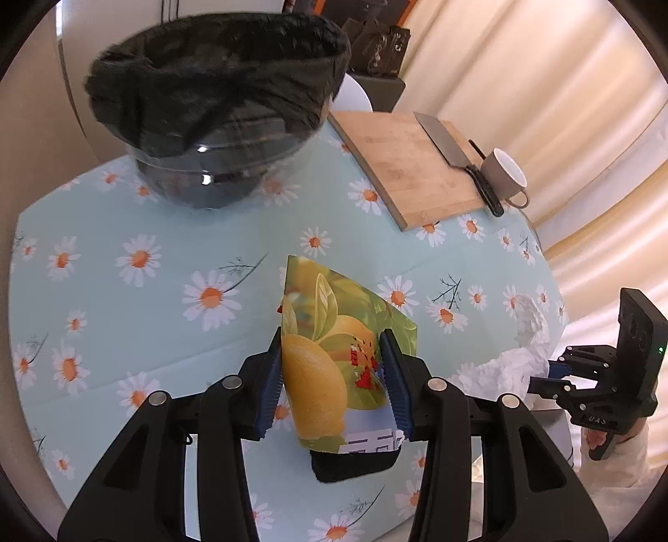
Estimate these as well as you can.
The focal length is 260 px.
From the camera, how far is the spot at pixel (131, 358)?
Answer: The camera is 18.2 cm from the spot at pixel (131, 358).
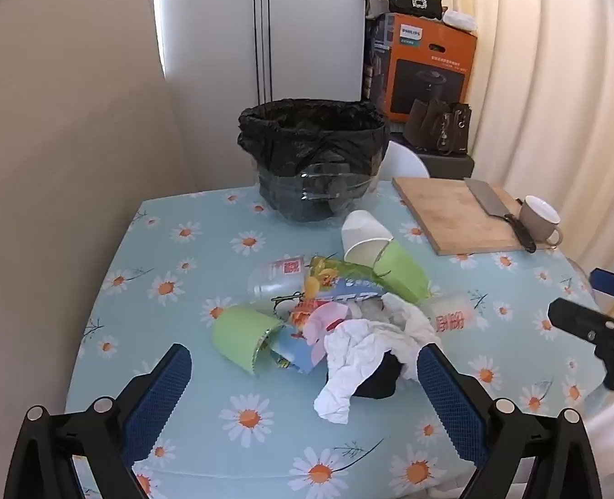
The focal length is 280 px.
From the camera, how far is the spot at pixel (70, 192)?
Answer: The camera is 34.9 cm from the spot at pixel (70, 192).
